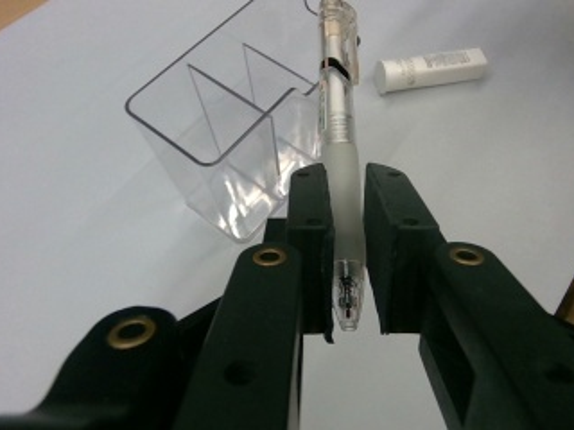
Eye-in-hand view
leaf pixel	Not in frame
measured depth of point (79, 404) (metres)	0.049
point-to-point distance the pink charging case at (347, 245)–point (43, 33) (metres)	Pink charging case not visible
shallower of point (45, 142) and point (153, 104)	point (153, 104)
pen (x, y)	(338, 162)
